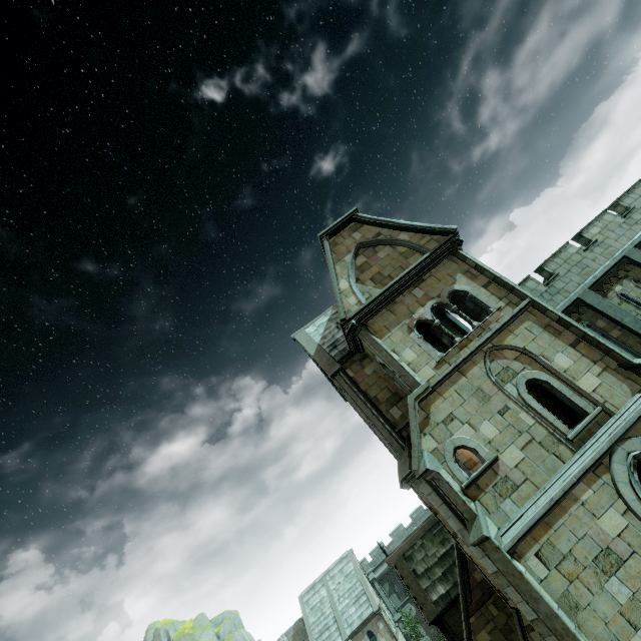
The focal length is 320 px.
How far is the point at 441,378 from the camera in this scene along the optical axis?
38.3ft

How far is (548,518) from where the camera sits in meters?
9.05

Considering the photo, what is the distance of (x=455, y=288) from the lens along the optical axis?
44.2 feet

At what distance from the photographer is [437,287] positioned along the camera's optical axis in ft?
44.9

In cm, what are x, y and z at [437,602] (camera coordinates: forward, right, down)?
(1683, 613, 1480)

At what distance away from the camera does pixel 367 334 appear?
43.5 feet

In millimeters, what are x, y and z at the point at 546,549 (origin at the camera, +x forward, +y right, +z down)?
(8758, 6172, 6254)

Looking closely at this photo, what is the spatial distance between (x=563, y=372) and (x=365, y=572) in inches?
1695

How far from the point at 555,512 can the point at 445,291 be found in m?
8.08

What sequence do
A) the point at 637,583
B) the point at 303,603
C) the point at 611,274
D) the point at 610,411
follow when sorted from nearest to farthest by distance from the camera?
the point at 637,583 → the point at 610,411 → the point at 611,274 → the point at 303,603

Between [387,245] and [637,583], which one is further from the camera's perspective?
[387,245]

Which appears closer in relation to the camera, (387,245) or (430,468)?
(430,468)

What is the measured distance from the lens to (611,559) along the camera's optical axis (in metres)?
8.38

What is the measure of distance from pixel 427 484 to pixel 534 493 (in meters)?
3.53

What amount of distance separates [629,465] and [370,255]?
11.5 meters

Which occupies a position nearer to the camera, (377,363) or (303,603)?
(377,363)

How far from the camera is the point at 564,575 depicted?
8.43 metres

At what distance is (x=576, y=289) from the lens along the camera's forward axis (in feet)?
47.9

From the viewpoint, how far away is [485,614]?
15.8 m

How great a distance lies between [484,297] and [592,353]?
3.92m

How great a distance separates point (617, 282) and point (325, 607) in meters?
44.8

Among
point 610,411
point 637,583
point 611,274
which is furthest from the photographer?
point 611,274

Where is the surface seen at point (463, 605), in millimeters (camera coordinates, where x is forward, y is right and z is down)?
(15914, 7087, 14149)
